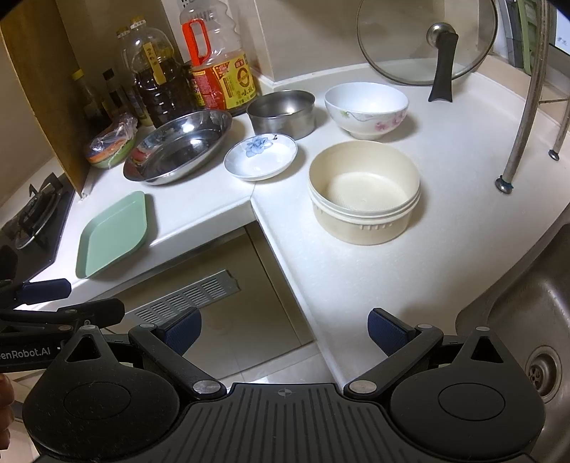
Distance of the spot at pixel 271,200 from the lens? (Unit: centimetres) approximately 32.6 centimeters
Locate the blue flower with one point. 258,145
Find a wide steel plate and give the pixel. 177,146
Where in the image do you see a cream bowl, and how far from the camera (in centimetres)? 363,190, 30.8 centimeters
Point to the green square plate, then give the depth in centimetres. 114,234, 34.8 centimeters
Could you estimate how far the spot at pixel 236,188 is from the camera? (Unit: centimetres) approximately 35.4 centimeters
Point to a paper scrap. not visible
